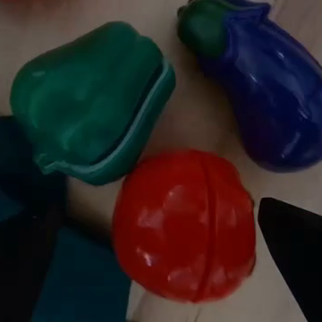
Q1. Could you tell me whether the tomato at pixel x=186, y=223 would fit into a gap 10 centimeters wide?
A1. Yes.

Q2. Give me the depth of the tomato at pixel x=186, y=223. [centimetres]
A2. 8.6 centimeters.

